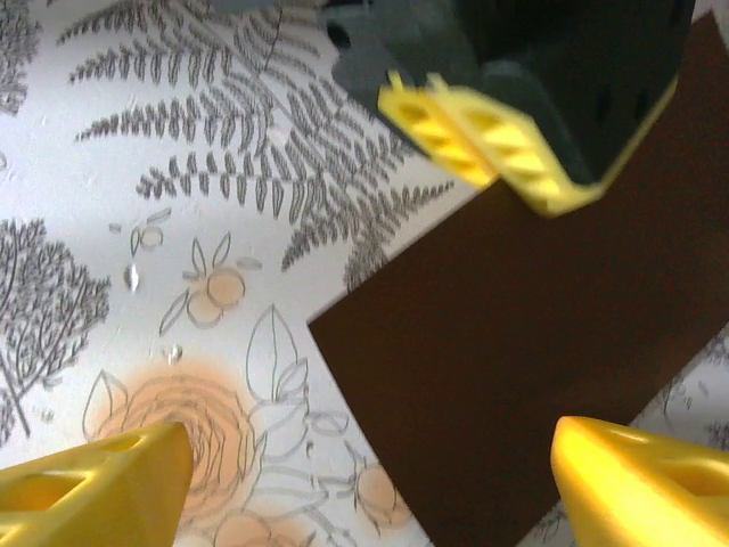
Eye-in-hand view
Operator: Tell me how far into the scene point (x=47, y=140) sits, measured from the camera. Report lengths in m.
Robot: 0.122
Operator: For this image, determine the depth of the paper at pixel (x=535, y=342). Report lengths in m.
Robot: 0.124
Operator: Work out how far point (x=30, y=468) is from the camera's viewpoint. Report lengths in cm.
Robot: 7.1
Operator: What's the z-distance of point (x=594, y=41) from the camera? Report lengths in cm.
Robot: 6.7
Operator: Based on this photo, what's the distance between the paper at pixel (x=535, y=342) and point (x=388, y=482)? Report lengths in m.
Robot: 0.057
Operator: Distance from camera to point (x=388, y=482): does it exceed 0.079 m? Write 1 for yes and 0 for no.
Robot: 1
